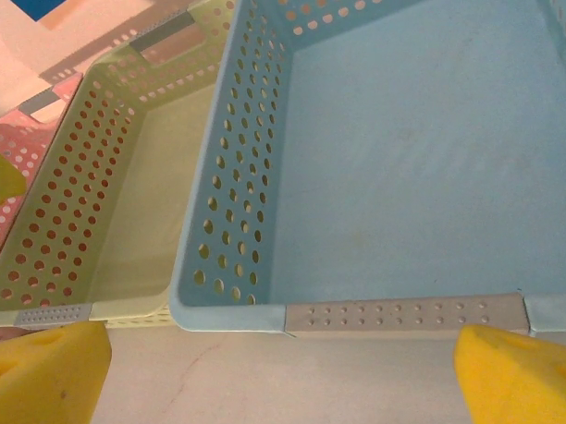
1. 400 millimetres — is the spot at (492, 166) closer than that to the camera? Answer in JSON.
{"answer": true}
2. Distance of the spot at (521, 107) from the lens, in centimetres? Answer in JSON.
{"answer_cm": 22.1}
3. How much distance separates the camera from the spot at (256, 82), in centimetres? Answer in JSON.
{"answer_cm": 28.1}
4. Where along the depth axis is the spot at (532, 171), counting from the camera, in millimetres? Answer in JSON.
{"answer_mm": 201}
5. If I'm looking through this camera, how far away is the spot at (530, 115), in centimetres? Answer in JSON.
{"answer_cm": 21.6}
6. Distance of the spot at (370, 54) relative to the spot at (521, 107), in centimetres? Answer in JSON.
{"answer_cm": 13.1}
